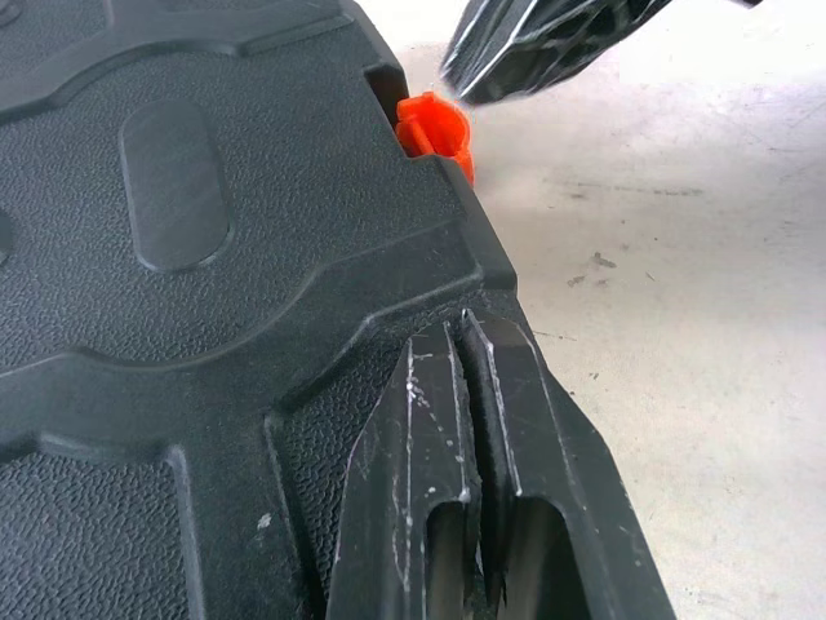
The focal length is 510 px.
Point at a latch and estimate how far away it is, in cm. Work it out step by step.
Location: (431, 128)
Endpoints: (396, 112), (471, 147)
Apparent size = sqrt((471 - 396)^2 + (147 - 112)^2) = 83 px
Real size ≈ 2.3 cm
Depth = focal length * real size / apparent size = 510 * 2.3 / 83 = 14.1 cm
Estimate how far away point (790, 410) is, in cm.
13.7
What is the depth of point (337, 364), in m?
0.096
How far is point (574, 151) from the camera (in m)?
0.182
